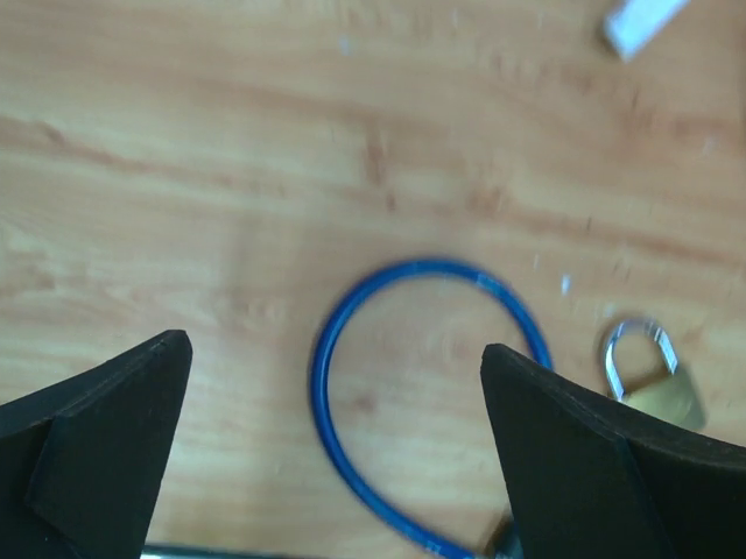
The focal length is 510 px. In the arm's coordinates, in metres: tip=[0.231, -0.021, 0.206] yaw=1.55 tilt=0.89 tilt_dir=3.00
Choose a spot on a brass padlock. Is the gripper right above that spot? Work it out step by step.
Brass padlock: at (666, 398)
Spot straight below the gripper: (295, 312)
Error right in the picture ~ 0.276 m
Error up in the picture ~ -0.060 m
Picture right, in the arm's axes = (cos(yaw), sin(yaw)) = (cos(1.55), sin(1.55)) = (0.021, 1.000)
Picture up, in the arm's axes = (-sin(yaw), cos(yaw)) = (-1.000, 0.021)
Move = error right * picture right + error up * picture up = 0.276 * (0.021, 1.000) + (-0.060) * (-1.000, 0.021) = (0.066, 0.275) m
Target = tip + move = (0.231, -0.021) + (0.066, 0.275) = (0.297, 0.254) m
Distance to move = sqrt(0.066**2 + 0.275**2) = 0.283 m
Lined up (within 0.02 m)? 0.283 >= 0.02, so no
